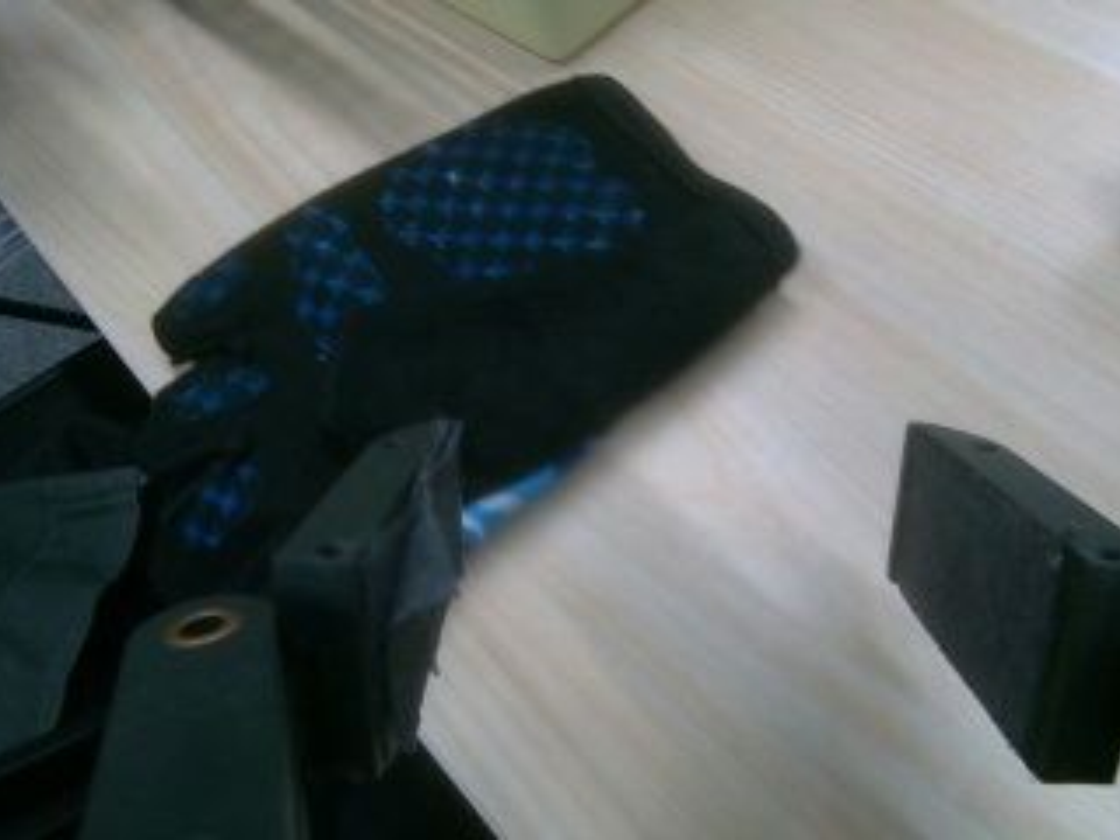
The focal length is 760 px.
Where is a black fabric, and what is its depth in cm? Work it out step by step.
Position in the image: (512, 274)
Opposite edges: (149, 472), (722, 185)
Size in pixels = sqrt((722 - 149)^2 + (472 - 185)^2) = 641 px
Physical size: about 12.1 cm
Depth = focal length * physical size / size in pixels = 760 * 12.1 / 641 = 14.3 cm
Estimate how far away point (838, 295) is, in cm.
14.8
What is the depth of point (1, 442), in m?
0.356
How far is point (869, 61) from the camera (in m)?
0.173
